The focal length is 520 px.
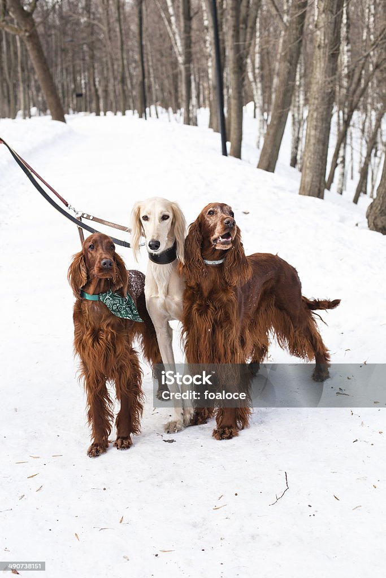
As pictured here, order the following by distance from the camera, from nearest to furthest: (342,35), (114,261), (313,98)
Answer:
1. (114,261)
2. (313,98)
3. (342,35)

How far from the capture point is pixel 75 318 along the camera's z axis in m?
3.11

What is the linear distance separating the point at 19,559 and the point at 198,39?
27.5 meters

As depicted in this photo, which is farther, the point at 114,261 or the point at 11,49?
the point at 11,49

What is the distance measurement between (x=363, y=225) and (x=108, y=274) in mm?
6192

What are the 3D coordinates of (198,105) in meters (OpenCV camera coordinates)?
(0.37, -13.45, 37.75)

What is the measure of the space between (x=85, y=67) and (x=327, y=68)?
3970cm

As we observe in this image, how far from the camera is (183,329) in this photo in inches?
130

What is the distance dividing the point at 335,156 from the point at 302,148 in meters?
12.5

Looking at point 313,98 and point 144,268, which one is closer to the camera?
point 144,268

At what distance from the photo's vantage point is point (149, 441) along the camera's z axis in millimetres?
3336

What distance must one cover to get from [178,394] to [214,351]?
0.45 m

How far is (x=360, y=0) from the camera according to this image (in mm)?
17328

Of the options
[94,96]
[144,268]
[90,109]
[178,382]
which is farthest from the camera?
[90,109]

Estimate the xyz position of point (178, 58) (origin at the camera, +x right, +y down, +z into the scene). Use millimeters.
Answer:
(-552, -9024, 20188)

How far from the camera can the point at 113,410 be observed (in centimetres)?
345

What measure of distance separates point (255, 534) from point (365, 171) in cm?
1630

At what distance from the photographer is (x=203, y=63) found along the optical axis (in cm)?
3244

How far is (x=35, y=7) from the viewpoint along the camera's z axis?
18625mm

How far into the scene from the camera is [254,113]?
38125 millimetres

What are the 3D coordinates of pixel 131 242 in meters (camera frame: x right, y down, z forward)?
(-0.39, -0.29, 3.26)

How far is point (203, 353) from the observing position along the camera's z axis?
3.28 meters

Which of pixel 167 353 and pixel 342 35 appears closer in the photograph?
pixel 167 353
